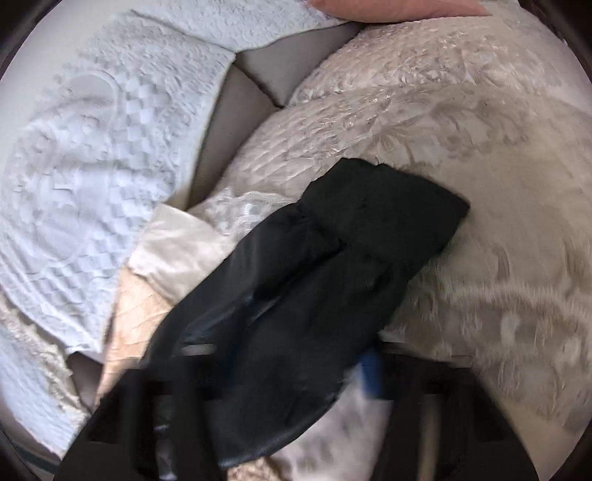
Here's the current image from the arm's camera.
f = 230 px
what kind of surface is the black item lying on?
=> a couch with patterned fabric covers
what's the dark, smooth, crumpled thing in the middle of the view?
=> a piece of black fabric, maybe clothing
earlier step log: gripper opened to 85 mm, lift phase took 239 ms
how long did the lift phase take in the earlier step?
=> 239 ms
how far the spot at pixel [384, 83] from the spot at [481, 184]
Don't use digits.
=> Twenty-one centimetres
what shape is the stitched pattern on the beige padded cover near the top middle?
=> diamond-shaped
